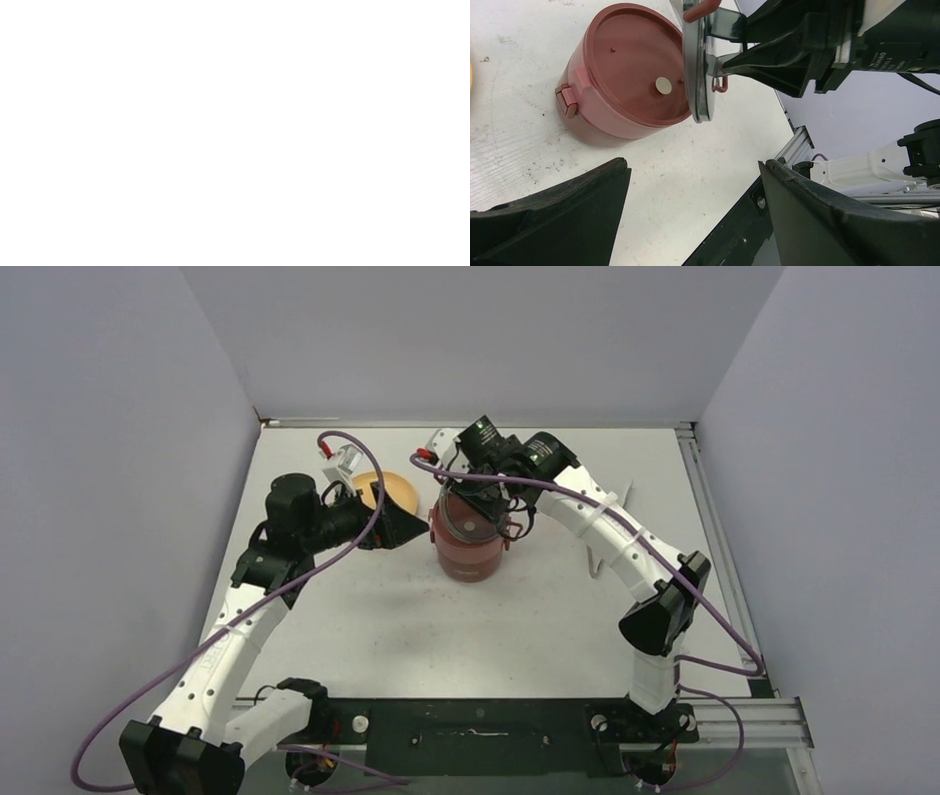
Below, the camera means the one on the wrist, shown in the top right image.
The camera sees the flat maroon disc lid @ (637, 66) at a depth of 26.6 cm.
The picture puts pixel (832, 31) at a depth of 13.0 cm.
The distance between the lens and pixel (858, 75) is 68.4 cm.
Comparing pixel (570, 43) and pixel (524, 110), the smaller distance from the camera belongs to pixel (524, 110).
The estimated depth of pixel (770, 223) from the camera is 61.6 cm.
